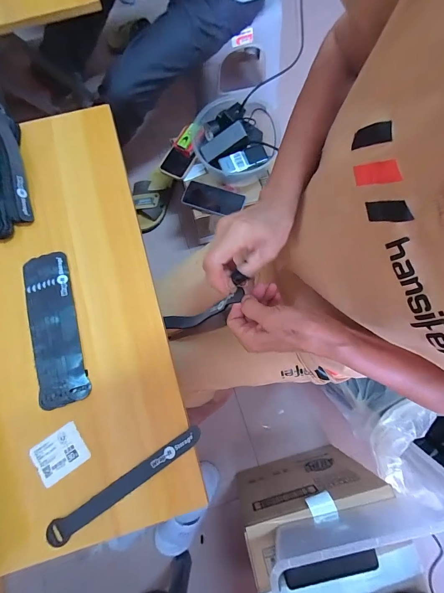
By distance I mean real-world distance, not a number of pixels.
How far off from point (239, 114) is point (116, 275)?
1.935 ft

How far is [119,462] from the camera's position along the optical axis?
0.339 meters

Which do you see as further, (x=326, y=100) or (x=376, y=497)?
(x=376, y=497)

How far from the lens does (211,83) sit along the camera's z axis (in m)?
0.955

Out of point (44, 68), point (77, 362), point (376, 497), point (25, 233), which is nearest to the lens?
point (77, 362)

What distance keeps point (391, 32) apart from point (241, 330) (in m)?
0.264

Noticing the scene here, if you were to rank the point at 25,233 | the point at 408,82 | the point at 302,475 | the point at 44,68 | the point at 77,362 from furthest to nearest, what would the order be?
the point at 44,68 → the point at 302,475 → the point at 25,233 → the point at 77,362 → the point at 408,82

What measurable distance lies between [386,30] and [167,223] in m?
0.820

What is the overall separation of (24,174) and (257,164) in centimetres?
54.3

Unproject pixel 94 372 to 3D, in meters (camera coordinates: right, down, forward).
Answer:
(-0.162, 0.097, 0.368)

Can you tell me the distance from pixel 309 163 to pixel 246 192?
49.6 centimetres

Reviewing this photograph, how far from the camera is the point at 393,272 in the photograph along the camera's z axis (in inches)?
8.79

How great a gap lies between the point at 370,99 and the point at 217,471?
86.5cm

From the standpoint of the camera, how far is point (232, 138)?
0.748 m

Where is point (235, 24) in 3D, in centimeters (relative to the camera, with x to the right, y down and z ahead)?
(3.5, -71.1, 75.8)

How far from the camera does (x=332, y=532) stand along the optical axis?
20.19 inches

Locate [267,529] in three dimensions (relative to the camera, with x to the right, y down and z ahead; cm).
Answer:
(8.0, 41.0, 50.9)

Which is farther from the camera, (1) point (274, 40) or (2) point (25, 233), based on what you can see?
(1) point (274, 40)

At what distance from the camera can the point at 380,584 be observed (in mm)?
491

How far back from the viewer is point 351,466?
2.178 feet

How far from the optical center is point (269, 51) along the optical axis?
3.061 ft

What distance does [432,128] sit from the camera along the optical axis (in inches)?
6.85

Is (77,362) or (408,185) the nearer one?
(408,185)
